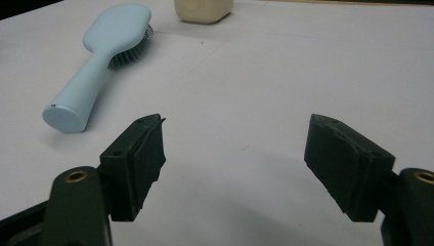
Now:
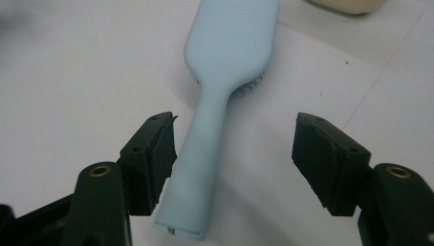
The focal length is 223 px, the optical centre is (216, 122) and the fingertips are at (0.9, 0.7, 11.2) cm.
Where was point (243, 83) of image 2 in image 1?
[124, 49]
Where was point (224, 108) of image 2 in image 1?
[106, 62]
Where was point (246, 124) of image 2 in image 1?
[130, 77]
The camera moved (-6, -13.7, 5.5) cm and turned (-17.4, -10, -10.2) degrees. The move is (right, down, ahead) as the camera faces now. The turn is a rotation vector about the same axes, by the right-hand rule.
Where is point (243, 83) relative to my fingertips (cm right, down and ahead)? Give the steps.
Match in image 1: (124, 49)
Lens distortion: small
With the camera's turn undone = (124, 49) rotated by (17.4, 10, 10.2) degrees = (177, -45)
Disparity in y = -45 - 83 = -128 px
Pixels from centre = -45 - 122 = -167 px
Depth = (focal length · move down - pixels from centre · move ahead) / disparity = (223 · (-13.7) - (-167) · 5.5) / (-128) = (-3055.1 - (-918.5)) / (-128) = -2136.6 / (-128) = 16.7 cm
Right of the camera = (x - centre x) · depth / focal length = (243 - 216) · 16.7 / 223 = 2.0 cm
Down from the camera = (y - centre y) · depth / focal length = (83 - 122) · 16.7 / 223 = -2.9 cm
From the fingertips = (right, down, depth) - fingertips = (2.0, -2.9, 16.7) - (0.9, 0.7, 11.2) = (1.1, -3.6, 5.5) cm
Is that point where the fingertips would close? no
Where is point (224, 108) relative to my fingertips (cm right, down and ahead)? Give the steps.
Match in image 1: (106, 62)
Lens distortion: small
With the camera's turn undone = (106, 62) rotated by (17.4, 10, 10.2) degrees = (158, -30)
Disparity in y = -30 - 108 = -138 px
Pixels from centre = -30 - 122 = -152 px
Depth = (focal length · move down - pixels from centre · move ahead) / disparity = (223 · (-13.7) - (-152) · 5.5) / (-138) = (-3055.1 - (-836)) / (-138) = -2219.1 / (-138) = 16.1 cm
Right of the camera = (x - centre x) · depth / focal length = (224 - 216) · 16.1 / 223 = 0.6 cm
Down from the camera = (y - centre y) · depth / focal length = (108 - 122) · 16.1 / 223 = -1.0 cm
From the fingertips = (right, down, depth) - fingertips = (0.6, -1.0, 16.1) - (0.9, 0.7, 11.2) = (-0.3, -1.7, 4.9) cm
Is that point where the fingertips would close? no
